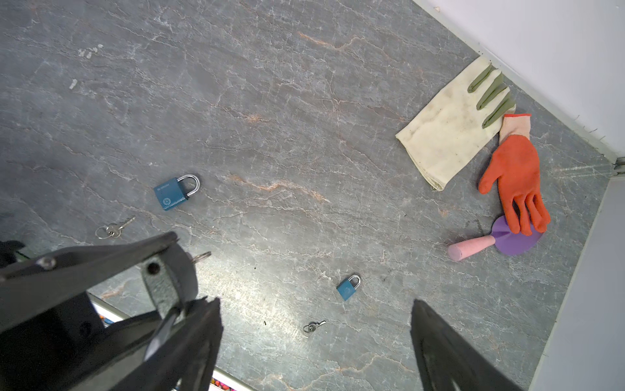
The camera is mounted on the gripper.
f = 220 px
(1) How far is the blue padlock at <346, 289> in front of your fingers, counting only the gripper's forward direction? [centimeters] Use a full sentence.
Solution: Only counting the approach direction, the blue padlock at <346, 289> is forward of the fingertip plane by 19.3 cm.
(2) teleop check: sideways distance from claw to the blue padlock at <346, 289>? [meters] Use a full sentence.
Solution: To line the gripper up with the blue padlock at <346, 289>, it needs to move 0.054 m to the right.
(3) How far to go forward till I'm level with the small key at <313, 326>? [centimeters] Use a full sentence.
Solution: Counting only the direction the gripper points, the small key at <313, 326> is ahead of the jaw tips by 16.7 cm.
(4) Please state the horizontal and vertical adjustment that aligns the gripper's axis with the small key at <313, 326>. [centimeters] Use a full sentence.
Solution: To line the gripper up with the small key at <313, 326> in its own frame, it should move 0.1 cm to the left and 26.9 cm down.
